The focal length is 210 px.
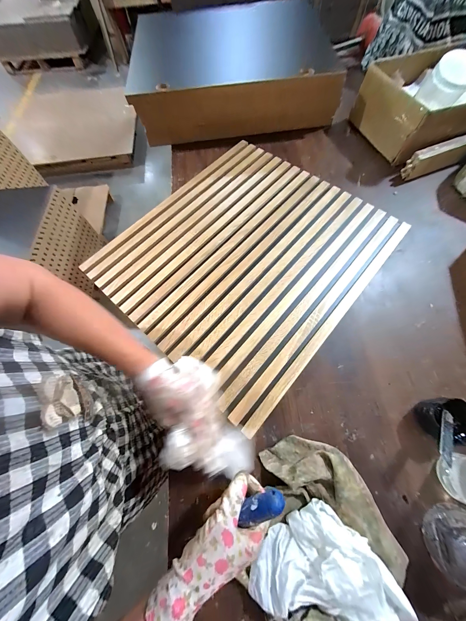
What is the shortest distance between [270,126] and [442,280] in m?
0.615

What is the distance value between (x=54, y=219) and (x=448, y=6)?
155.3cm

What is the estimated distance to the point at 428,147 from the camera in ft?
1.621

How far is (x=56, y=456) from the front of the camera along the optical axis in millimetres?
175

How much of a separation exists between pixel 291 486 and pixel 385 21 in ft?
3.770

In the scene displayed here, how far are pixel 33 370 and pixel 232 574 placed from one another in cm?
28.9

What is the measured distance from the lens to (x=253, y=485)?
279mm

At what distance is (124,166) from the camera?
1726mm

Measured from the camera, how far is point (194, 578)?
21.2cm

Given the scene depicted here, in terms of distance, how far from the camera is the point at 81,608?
0.513 feet

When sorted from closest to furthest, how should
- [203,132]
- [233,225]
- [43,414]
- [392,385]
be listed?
[43,414], [392,385], [233,225], [203,132]

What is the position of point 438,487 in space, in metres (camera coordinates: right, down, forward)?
(0.314, 0.270, 0.319)

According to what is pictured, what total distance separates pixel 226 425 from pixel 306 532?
0.171m

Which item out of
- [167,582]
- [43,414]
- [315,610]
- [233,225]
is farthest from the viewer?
[233,225]

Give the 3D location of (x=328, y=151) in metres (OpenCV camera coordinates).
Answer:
(0.272, -0.452, 0.595)

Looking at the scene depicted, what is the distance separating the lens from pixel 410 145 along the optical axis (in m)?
0.506

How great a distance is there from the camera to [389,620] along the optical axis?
240 millimetres

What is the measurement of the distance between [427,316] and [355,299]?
0.466 feet

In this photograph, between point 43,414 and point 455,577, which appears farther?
point 455,577

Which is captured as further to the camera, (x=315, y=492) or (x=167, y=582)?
(x=315, y=492)

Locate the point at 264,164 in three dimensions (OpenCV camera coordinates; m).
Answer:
(0.084, -0.391, 0.558)

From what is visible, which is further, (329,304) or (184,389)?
(329,304)

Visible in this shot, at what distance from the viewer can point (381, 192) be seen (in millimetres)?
523
